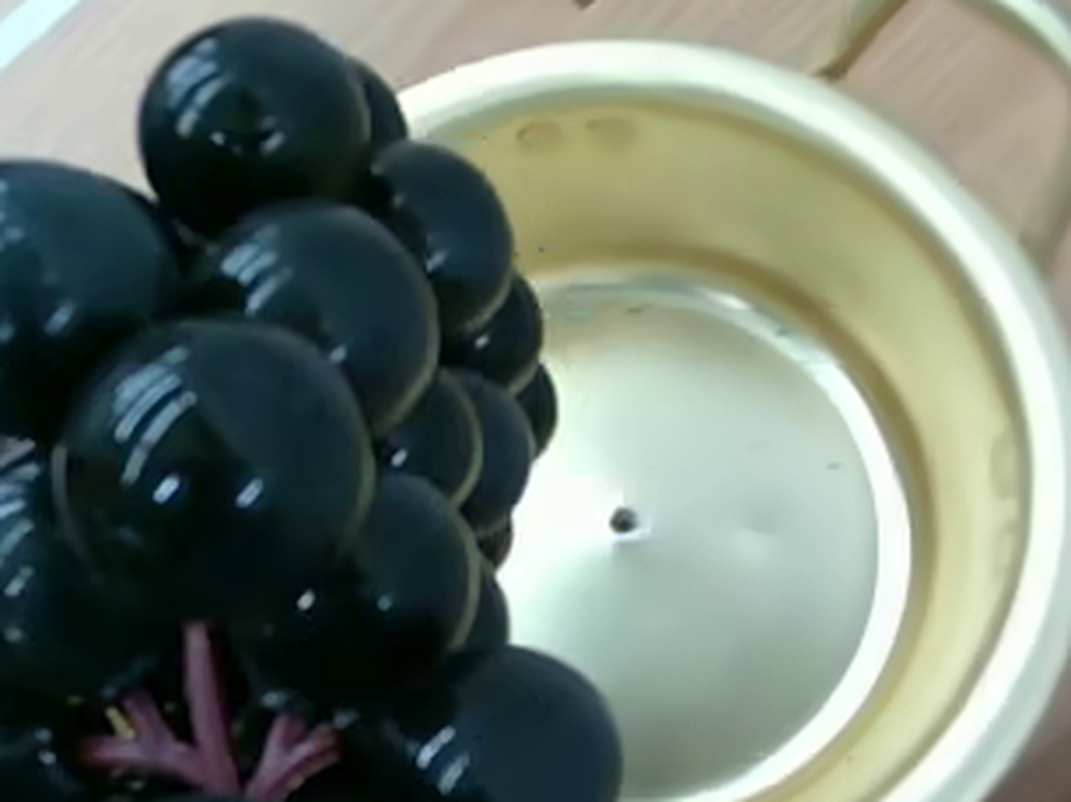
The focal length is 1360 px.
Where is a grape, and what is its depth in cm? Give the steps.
Pixel: (222, 516)
Edges: (95, 379), (337, 551)
Size in the image = √((337 - 95)² + (551 - 379)²) = 297 px
Physical size ≈ 2.1 cm
Depth = focal length × physical size / size in the image = 1360 × 2.1 / 297 = 9.6 cm
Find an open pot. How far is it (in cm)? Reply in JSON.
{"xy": [981, 460], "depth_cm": 23.2}
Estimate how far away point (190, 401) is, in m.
0.09
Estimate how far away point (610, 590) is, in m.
0.30
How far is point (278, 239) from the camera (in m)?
0.10
